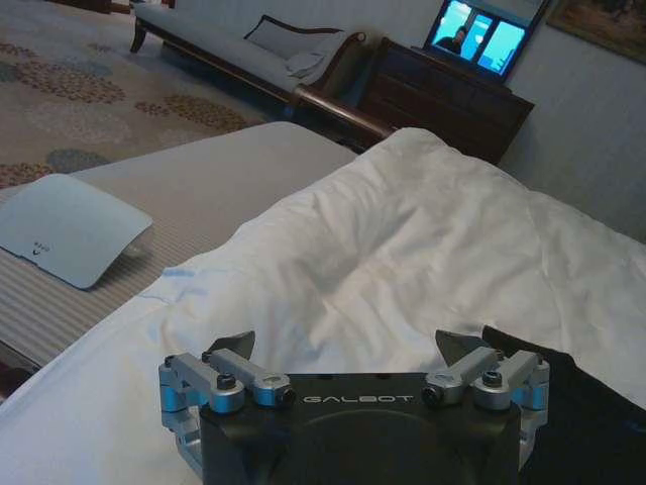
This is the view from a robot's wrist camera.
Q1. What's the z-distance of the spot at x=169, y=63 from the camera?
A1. 325.7 centimetres.

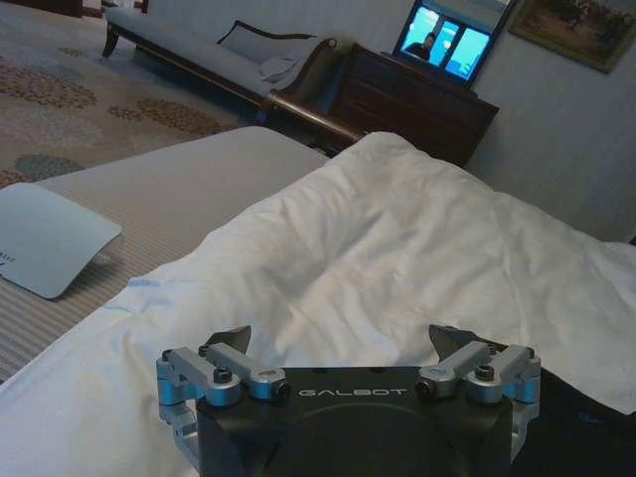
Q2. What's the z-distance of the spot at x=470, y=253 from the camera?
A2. 80.4 centimetres.

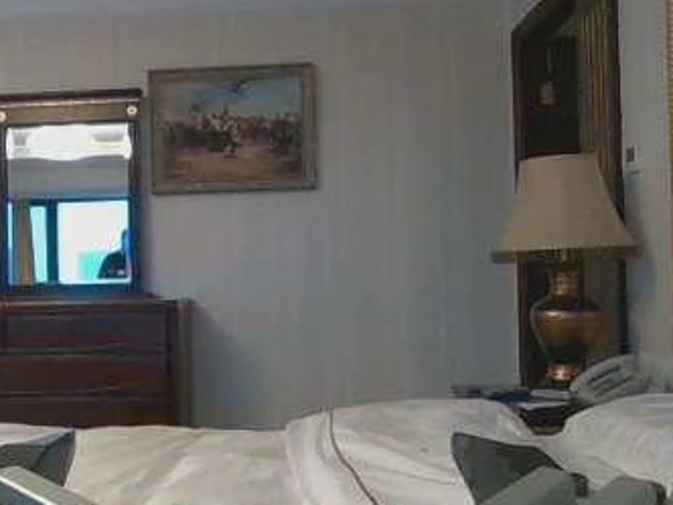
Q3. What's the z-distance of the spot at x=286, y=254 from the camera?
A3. 369.7 centimetres.

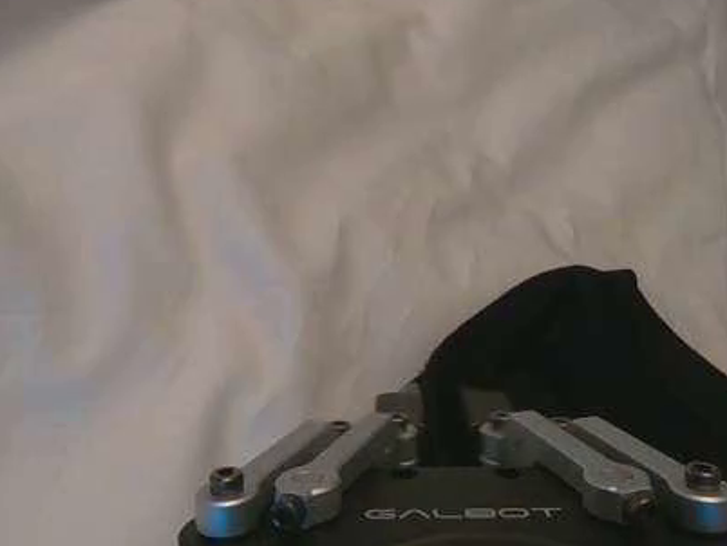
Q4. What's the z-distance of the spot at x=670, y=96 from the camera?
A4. 46.8 centimetres.

